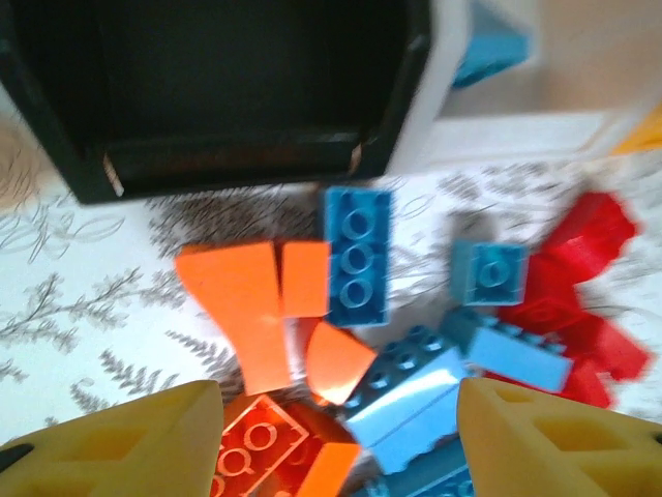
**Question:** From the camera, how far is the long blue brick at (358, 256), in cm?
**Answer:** 18.7 centimeters

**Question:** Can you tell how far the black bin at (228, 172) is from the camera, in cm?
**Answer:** 15.1 centimeters

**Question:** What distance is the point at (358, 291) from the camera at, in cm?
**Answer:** 18.9 centimeters

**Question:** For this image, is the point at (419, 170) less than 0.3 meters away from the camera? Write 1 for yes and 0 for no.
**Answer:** 1

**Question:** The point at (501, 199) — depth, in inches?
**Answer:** 8.9 inches

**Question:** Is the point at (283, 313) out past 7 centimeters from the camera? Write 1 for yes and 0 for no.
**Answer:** 1

